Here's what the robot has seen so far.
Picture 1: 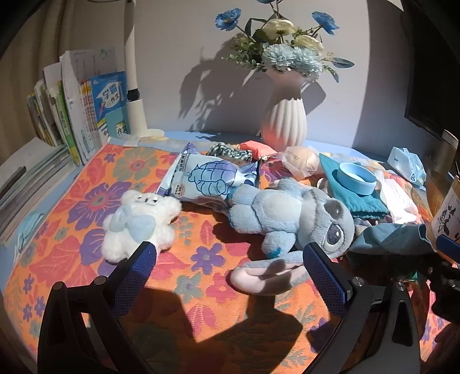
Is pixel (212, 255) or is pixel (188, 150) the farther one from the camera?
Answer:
Pixel (188, 150).
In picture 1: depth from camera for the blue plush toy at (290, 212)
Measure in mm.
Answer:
148mm.
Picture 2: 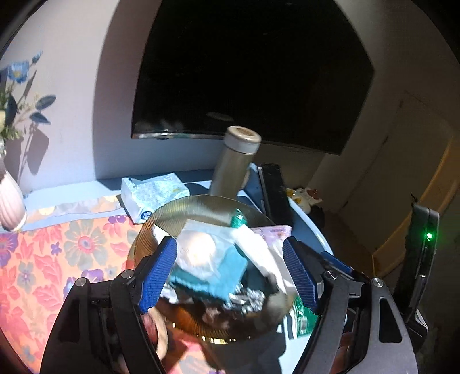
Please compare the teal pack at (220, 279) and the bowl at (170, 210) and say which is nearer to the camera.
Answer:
The teal pack.
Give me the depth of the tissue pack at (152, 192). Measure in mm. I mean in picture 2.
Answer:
314mm.
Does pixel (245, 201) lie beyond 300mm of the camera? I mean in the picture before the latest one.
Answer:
No.
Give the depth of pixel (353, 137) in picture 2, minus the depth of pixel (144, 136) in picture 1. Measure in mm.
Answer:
765mm.
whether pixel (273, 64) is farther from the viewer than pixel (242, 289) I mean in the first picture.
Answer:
Yes.
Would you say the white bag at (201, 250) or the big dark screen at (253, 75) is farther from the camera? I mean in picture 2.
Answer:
The big dark screen.
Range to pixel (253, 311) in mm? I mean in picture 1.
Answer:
117mm.
